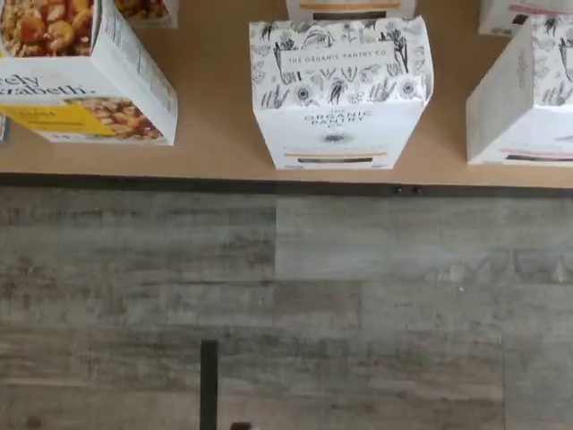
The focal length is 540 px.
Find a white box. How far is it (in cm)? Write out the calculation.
Location: (343, 89)
Opposite edges: (253, 98), (432, 92)
Apparent size = √((432 − 253)² + (98 − 92)²) = 179 px
Actual size ≈ 12.2 cm
Depth = focal length × actual size ÷ apparent size = 540 × 12.2 ÷ 179 = 36.8 cm
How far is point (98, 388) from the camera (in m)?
0.608
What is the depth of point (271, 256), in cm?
61.6
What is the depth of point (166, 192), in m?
0.634
